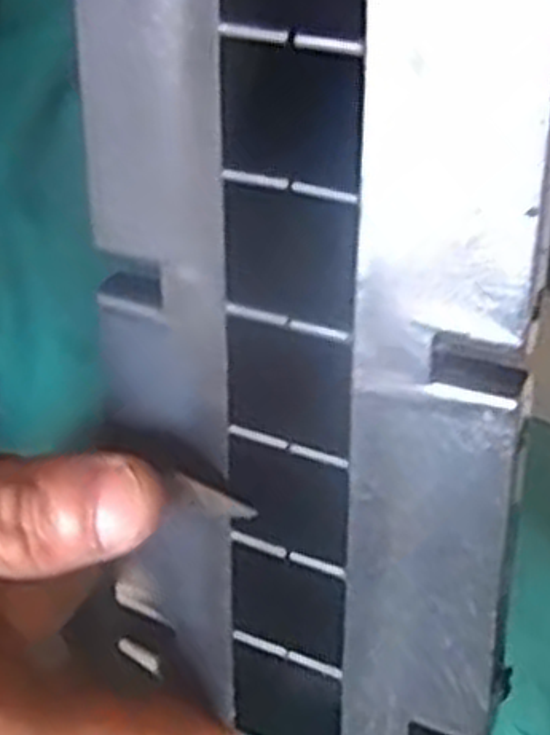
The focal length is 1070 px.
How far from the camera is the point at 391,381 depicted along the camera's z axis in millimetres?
194

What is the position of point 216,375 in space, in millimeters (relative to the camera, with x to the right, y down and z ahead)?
(-11, 1, 213)

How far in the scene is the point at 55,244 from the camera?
39.8 cm

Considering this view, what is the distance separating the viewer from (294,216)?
18.8cm

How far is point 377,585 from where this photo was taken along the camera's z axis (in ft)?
0.711

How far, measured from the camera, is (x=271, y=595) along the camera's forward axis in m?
0.233

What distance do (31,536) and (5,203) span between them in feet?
0.751

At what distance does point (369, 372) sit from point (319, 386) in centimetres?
1.1

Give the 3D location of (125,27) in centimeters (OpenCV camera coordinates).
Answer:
(-2.7, -6.1, 18.7)

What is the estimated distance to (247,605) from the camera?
23.8cm

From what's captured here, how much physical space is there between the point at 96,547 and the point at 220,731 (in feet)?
0.209

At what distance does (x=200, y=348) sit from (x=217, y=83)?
54 mm

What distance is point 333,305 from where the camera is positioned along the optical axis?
19.2 centimetres

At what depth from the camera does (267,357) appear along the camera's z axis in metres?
0.205

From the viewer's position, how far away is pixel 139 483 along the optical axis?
217mm

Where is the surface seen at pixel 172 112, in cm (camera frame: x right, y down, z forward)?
(-1.9, -4.7, 19.1)
